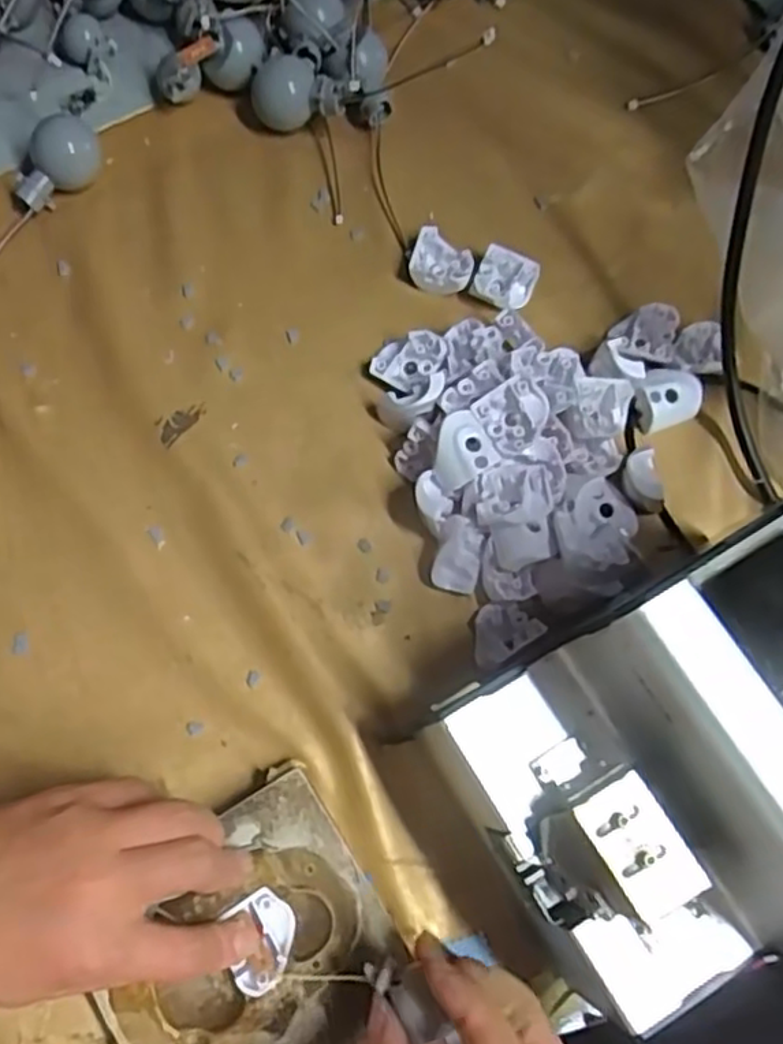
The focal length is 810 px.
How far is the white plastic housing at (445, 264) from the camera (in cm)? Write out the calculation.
Edges: (435, 225), (435, 294)
Physical size: about 3.7 cm
Size in the image = 294 - 225 = 69 px
Depth = focal length * physical size / size in the image = 810 * 3.7 / 69 = 43.4 cm
